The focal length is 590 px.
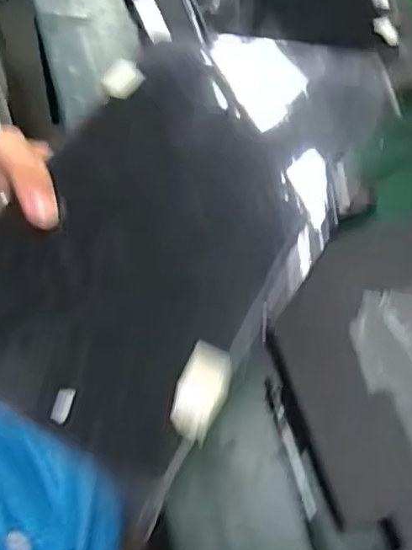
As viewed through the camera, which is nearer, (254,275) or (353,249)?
(254,275)

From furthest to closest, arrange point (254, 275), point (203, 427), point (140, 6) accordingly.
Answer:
point (140, 6), point (254, 275), point (203, 427)

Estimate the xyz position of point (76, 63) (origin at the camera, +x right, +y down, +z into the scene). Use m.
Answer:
(-0.130, -0.211, 0.563)

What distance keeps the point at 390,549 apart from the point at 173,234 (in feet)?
0.79

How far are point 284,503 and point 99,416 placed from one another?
201mm

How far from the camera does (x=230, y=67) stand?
0.66 m

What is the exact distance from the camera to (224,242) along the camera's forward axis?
289mm

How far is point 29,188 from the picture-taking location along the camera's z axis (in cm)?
31.6

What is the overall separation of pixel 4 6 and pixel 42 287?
1.52m

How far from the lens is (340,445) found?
1.345 ft

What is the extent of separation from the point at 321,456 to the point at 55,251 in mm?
226

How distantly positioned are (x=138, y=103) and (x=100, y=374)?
18.2 cm

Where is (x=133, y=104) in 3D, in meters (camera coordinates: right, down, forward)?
(-0.047, -0.109, 0.364)

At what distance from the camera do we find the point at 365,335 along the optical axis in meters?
0.43

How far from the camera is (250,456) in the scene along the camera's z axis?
0.42 m

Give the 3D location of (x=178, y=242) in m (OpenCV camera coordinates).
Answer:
(-0.014, -0.017, 0.296)

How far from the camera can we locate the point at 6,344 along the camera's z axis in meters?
0.28

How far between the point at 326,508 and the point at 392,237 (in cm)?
19.9

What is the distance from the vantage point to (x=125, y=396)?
26.0 centimetres

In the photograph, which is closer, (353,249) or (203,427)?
(203,427)

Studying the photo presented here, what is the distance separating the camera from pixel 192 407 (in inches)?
9.88

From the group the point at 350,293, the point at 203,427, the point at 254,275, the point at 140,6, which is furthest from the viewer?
the point at 140,6
